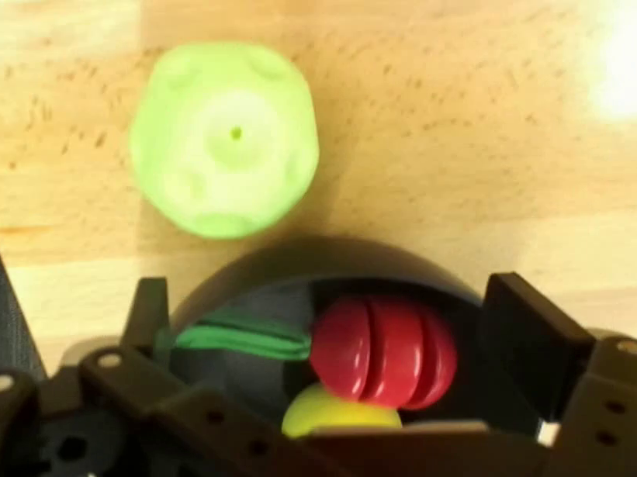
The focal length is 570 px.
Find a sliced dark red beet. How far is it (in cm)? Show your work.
Pixel: (341, 330)
Endpoints: (335, 394), (348, 298)
Size in the image = √((348 - 335)² + (394 - 298)²) = 97 px
Real size ≈ 4.1 cm
Distance from the camera = focal length × real size / size in the image = 570 × 4.1 / 97 = 24.1 cm
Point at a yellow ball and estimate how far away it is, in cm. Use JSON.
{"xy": [317, 409], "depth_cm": 25.2}
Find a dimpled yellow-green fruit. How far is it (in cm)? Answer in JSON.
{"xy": [224, 142], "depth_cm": 17.6}
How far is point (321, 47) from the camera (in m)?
0.202
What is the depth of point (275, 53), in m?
0.188
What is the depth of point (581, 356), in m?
0.119
